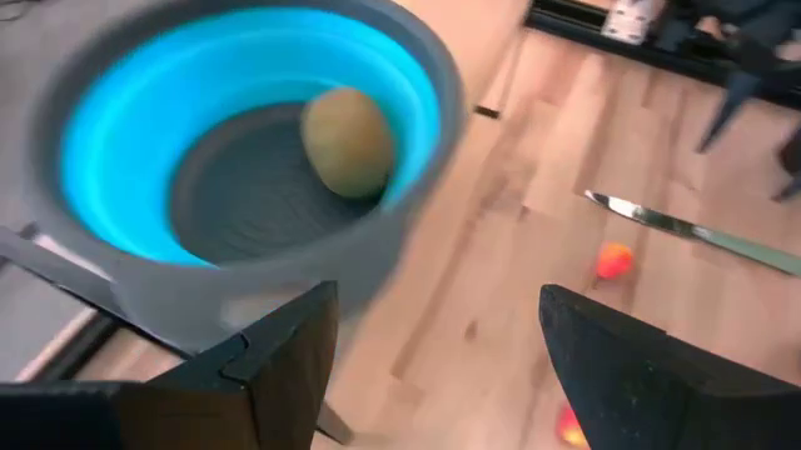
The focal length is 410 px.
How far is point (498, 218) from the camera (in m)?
0.43
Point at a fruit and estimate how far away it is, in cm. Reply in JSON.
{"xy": [347, 140], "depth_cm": 21.9}
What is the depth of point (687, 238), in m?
0.42
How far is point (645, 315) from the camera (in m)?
0.38
